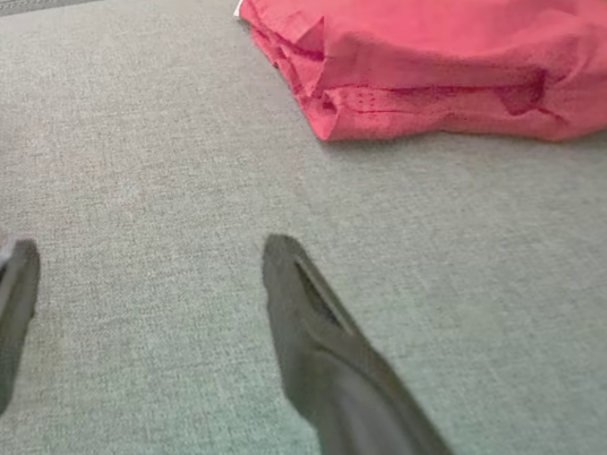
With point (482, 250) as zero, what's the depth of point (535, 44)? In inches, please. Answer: 1.2
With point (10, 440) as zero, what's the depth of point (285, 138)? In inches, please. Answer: 4.1
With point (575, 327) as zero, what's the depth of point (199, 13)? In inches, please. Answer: 5.9
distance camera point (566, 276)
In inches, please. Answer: 7.8
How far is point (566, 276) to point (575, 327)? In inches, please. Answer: 0.8
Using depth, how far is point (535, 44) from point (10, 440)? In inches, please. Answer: 8.9
